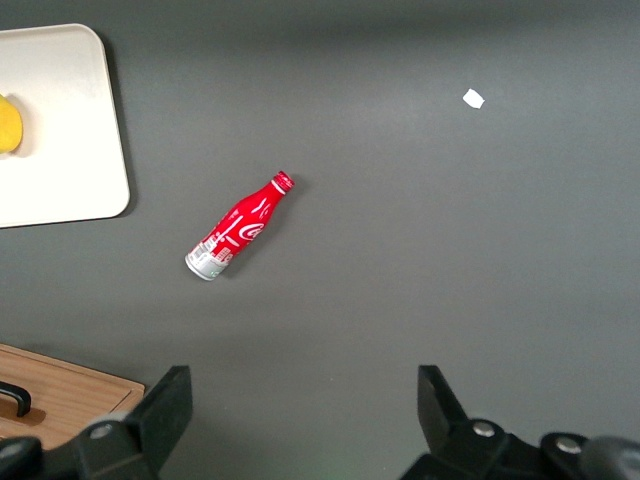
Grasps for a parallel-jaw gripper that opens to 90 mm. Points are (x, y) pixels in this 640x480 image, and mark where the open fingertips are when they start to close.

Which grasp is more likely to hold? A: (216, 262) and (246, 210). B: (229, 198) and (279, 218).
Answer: B

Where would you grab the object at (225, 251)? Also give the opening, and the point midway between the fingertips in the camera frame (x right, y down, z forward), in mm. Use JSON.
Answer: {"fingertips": [[225, 206], [261, 242]], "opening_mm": 70, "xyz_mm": [-114, -22, 543]}

